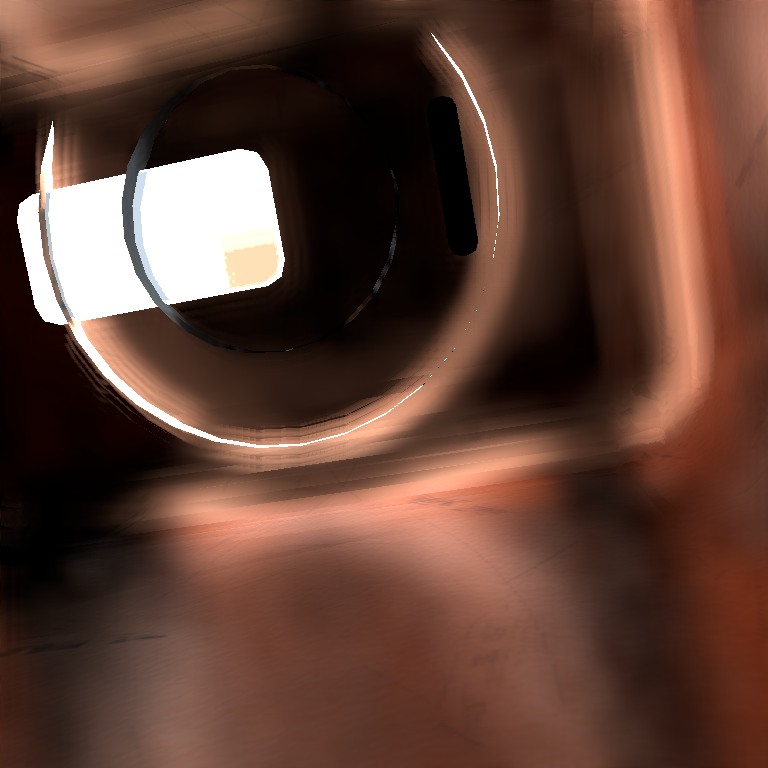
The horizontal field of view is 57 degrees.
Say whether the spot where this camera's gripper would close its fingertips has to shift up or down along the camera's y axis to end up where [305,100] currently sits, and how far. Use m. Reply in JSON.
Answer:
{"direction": "up", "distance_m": 0.021}

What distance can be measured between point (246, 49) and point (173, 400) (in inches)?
1.22

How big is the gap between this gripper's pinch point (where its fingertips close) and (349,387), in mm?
96

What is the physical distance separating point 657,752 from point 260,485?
47 millimetres

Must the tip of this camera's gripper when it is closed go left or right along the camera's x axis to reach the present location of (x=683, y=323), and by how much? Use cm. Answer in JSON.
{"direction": "right", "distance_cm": 1.8}

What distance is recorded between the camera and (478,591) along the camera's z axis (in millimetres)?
34

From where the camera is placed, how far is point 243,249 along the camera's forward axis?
2.45 inches

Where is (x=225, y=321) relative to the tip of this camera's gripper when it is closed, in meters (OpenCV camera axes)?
(-0.020, -0.002, -0.095)

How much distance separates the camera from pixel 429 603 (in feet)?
0.11

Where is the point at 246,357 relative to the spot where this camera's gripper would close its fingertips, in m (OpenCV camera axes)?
(-0.018, 0.001, -0.095)

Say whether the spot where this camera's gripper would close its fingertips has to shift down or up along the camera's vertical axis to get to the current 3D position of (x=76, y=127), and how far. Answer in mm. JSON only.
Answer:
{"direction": "up", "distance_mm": 19}

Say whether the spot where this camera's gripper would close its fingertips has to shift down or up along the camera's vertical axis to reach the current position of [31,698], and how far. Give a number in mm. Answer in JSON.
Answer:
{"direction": "down", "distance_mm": 17}

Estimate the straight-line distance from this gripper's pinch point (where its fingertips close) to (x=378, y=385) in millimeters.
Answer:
97

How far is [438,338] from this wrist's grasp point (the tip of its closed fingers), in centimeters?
9.7

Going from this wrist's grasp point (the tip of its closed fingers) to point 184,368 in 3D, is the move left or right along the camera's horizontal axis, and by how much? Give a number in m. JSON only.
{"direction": "left", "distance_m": 0.024}

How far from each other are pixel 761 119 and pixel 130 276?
1.99 inches

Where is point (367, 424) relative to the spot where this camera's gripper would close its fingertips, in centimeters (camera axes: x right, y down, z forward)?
(-0.7, 0.7, -9.7)

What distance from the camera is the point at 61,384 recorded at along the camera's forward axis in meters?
0.07

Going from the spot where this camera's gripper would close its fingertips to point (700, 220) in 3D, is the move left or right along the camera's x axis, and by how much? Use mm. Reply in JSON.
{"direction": "right", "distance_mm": 17}

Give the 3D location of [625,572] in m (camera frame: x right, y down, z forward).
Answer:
(0.011, 0.009, 0.033)
